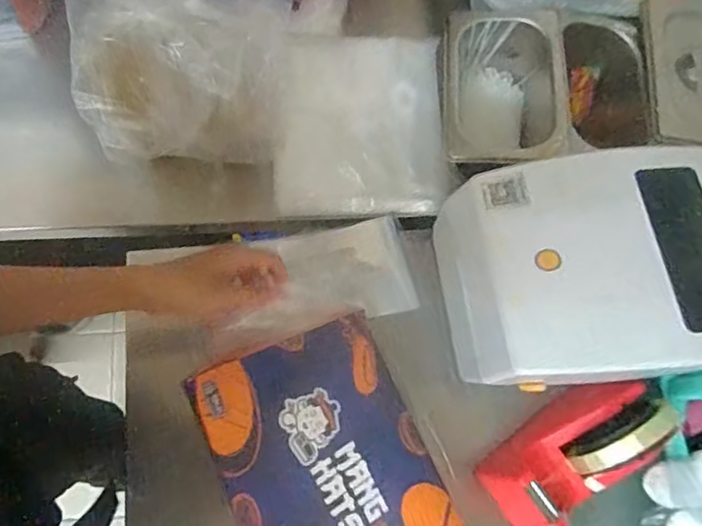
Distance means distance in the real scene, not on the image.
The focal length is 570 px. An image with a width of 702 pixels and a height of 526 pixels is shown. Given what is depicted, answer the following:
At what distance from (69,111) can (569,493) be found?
0.741m

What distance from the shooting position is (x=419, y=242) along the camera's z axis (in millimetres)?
637

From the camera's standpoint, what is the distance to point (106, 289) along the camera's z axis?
42.3 cm

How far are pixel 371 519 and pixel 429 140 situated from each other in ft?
1.255

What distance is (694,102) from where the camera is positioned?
631 mm

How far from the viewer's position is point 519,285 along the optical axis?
1.660ft

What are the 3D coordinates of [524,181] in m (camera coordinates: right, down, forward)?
(0.137, -0.071, 0.500)

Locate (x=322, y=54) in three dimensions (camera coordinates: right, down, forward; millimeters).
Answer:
(-34, -236, 624)

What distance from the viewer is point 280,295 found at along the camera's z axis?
490 millimetres

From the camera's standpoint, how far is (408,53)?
0.648 metres

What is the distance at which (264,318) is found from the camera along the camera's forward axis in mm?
484

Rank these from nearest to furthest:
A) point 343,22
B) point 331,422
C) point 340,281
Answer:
point 331,422
point 340,281
point 343,22

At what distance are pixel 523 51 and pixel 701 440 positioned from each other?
1.348 feet

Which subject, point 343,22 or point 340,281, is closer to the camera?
point 340,281

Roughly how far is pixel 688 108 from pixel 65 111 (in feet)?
2.464

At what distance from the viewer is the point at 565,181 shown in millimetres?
495

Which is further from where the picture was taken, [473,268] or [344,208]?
[344,208]

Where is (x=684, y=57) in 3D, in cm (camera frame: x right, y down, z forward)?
(33.1, -21.5, 64.0)

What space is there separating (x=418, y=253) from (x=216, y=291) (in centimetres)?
25.3

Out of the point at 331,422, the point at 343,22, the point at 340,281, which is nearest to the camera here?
the point at 331,422

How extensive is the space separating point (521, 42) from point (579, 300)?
0.977ft

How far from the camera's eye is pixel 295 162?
608 millimetres

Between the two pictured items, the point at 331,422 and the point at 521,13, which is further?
the point at 521,13
